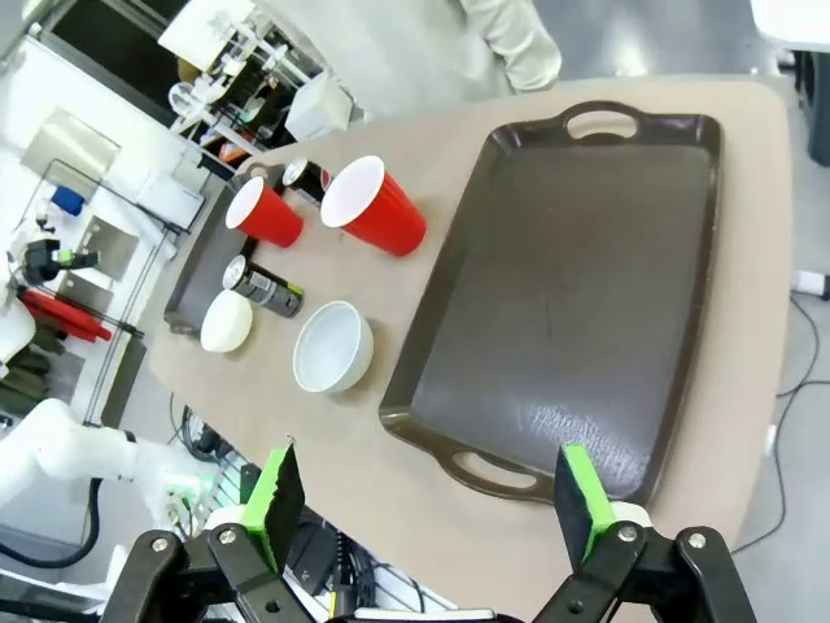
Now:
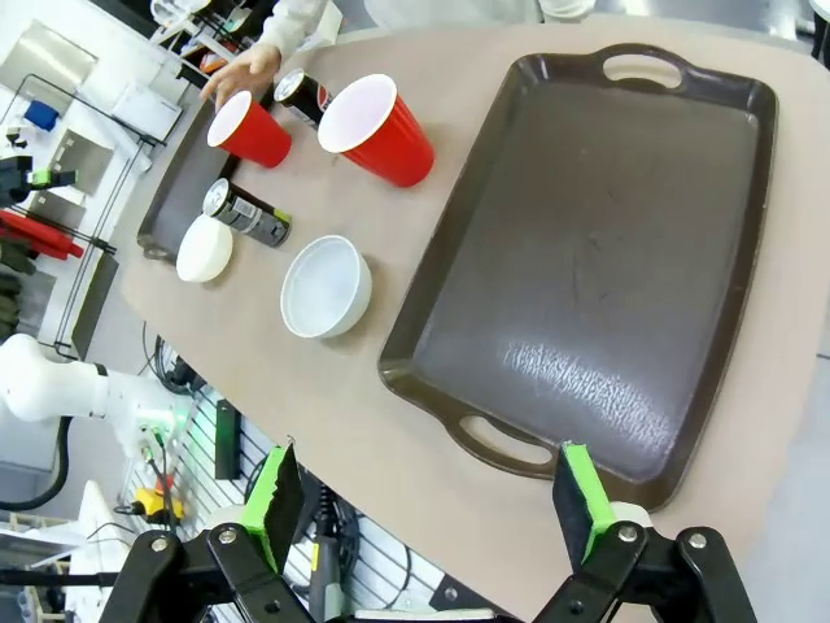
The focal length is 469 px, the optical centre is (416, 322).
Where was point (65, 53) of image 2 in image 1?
[88, 141]
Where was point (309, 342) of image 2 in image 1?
[318, 398]
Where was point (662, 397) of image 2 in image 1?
[633, 417]
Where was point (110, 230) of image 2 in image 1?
[138, 315]
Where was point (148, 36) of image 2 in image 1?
[168, 126]
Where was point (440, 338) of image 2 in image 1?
[434, 385]
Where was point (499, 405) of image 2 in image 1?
[488, 440]
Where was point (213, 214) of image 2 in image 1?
[232, 287]
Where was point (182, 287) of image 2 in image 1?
[206, 358]
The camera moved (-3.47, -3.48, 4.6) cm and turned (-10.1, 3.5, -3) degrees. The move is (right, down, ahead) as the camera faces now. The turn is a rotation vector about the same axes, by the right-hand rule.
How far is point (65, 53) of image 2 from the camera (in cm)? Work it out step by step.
Same point in image 1: (88, 141)
Lens distortion: too large to triangulate
Depth: about 296.1 cm
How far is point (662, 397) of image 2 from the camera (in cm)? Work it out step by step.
Same point in image 1: (633, 417)
Lens distortion: too large to triangulate
Depth: about 32.0 cm
